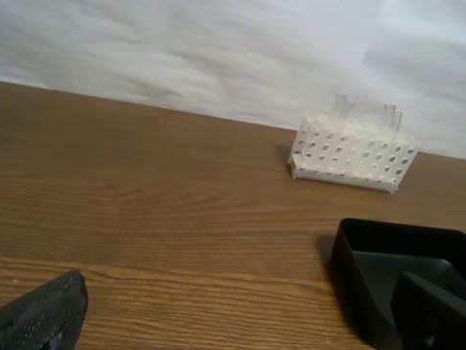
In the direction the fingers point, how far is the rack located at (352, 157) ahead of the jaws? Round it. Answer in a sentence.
Along the gripper's pointing direction, the rack located at (352, 157) lies ahead of the fingertips by 38 cm.
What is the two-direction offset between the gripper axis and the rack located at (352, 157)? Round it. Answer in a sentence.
To line the gripper up with the rack located at (352, 157) in its own frame, it should move 15 cm right and 12 cm down.
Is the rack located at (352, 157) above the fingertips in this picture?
Yes.
